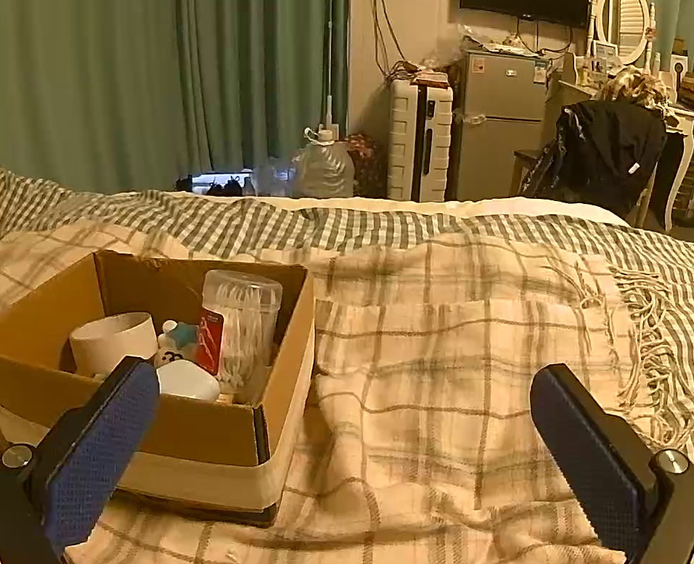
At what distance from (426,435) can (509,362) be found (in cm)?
10.4

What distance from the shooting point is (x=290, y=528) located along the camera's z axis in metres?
0.26

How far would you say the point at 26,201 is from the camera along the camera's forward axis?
663 mm

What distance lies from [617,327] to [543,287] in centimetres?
9.4

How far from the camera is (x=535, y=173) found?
1362mm

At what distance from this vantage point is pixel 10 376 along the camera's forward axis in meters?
0.21

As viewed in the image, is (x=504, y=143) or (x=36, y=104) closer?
(x=36, y=104)

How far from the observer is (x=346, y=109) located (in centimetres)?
226.5

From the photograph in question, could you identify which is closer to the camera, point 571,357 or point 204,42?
point 571,357

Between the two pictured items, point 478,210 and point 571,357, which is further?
point 478,210

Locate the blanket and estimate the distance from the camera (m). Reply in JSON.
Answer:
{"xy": [456, 400], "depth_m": 0.350}

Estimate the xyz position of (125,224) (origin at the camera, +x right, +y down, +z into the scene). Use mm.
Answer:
(-293, -70, 537)

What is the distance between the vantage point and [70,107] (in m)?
1.23

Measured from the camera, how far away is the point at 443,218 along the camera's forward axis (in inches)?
23.96

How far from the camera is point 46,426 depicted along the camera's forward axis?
0.23 metres

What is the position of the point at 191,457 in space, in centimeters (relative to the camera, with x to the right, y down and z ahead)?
(-8.5, 9.8, 22.3)

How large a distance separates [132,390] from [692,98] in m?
2.86

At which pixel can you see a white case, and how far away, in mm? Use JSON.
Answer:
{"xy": [188, 379], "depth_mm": 307}

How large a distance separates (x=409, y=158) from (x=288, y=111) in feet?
2.55
